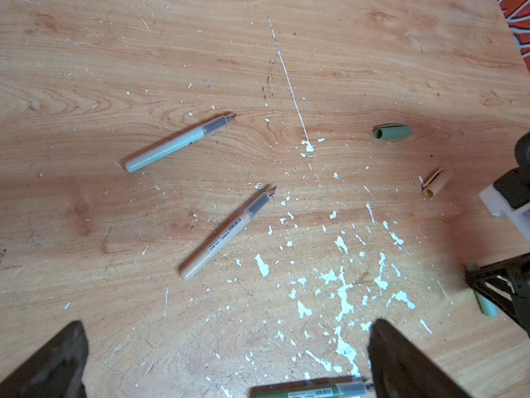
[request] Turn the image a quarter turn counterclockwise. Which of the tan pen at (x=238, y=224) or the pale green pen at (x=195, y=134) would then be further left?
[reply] the pale green pen
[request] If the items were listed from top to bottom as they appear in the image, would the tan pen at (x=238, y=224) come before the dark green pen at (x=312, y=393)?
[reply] yes
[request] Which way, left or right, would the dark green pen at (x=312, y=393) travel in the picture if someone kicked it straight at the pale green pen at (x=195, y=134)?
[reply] left
